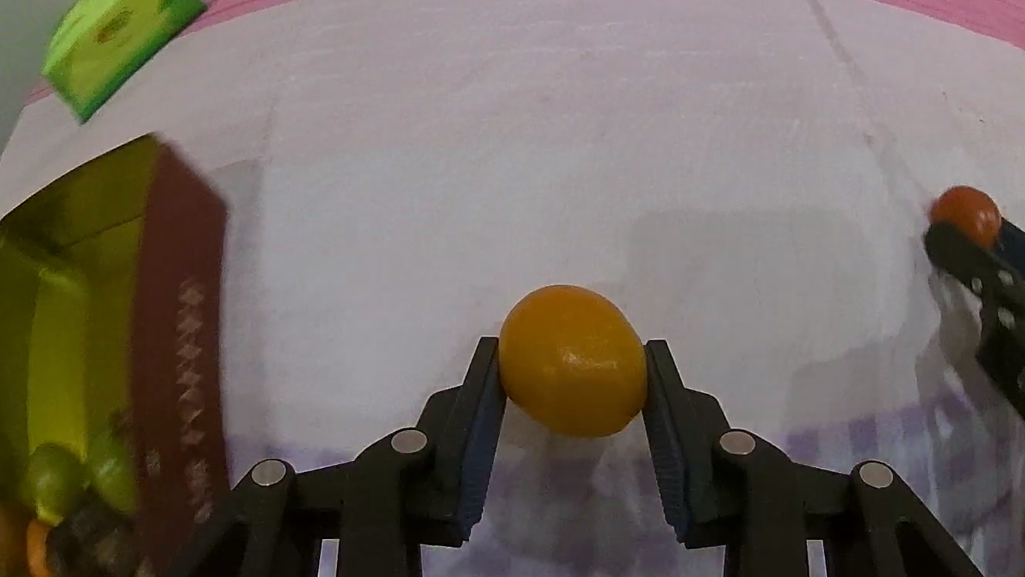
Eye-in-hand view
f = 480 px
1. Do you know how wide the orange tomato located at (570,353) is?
34 mm
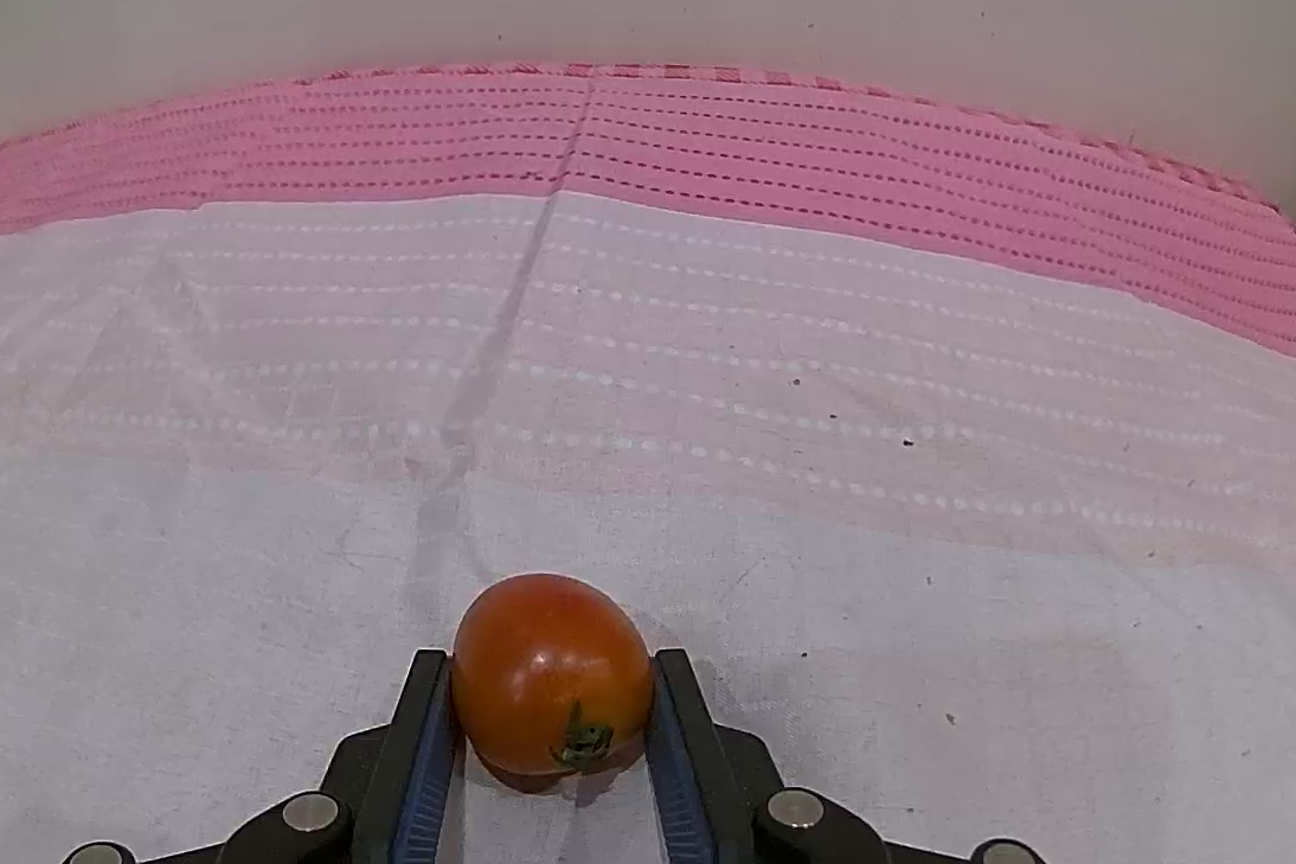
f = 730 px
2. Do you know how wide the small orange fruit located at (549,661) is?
29 mm
